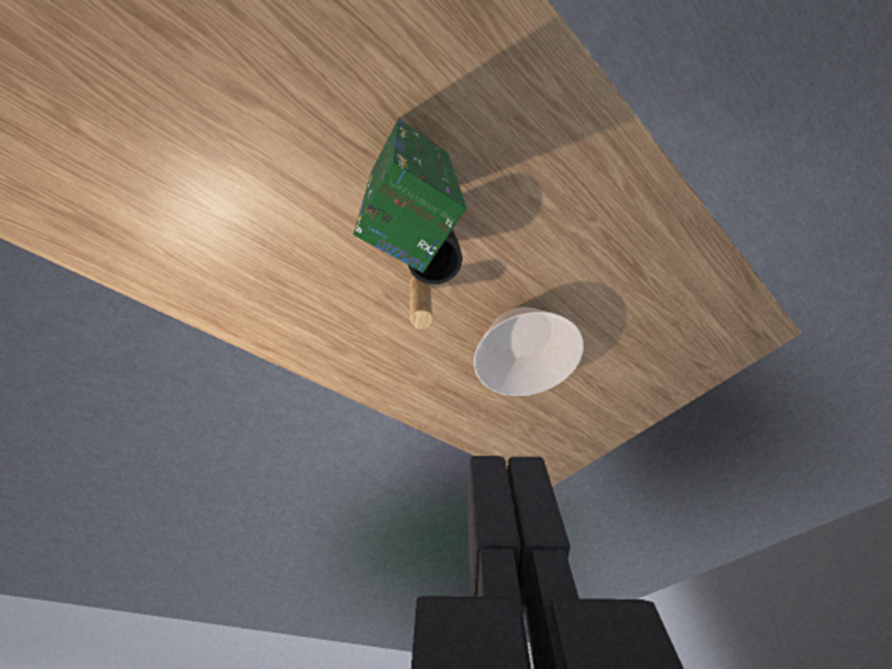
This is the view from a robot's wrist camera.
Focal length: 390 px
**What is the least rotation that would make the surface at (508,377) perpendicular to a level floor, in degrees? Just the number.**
28

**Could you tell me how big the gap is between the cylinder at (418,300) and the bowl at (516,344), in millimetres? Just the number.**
76

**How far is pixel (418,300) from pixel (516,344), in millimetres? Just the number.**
184

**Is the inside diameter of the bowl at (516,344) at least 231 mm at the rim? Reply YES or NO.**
NO

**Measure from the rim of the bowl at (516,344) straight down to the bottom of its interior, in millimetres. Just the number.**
48

